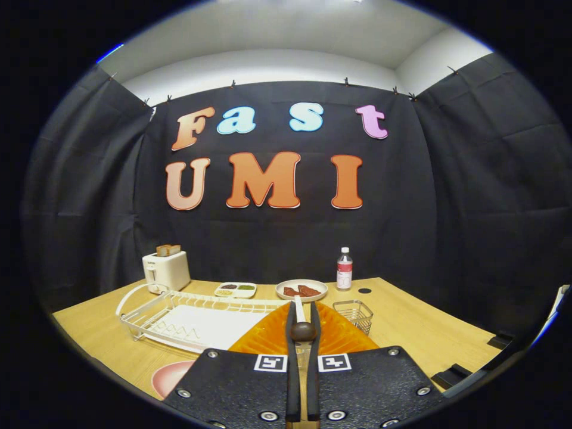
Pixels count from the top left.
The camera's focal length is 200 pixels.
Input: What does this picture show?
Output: A fisheye view from a gripper over a light wooden table with a dish rack, a toaster, a plate of food and a bottle, in front of a black curtain with colourful letters.
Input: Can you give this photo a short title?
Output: Gripper at a kitchen-style table
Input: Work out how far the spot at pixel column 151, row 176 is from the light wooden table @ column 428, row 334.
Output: About 55.8 inches
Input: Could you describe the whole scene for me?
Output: A black two-fingered gripper with square black-and-white markers reaches over a light wooden table, seen through a round fisheye lens. On the table are a white dish rack, a white toaster with bread in it, a small divided dish, a plate of reddish-brown food, a wire basket and a bottle. Black curtains surround the table, and large colourful letters on the back one spell "Fast UMI".
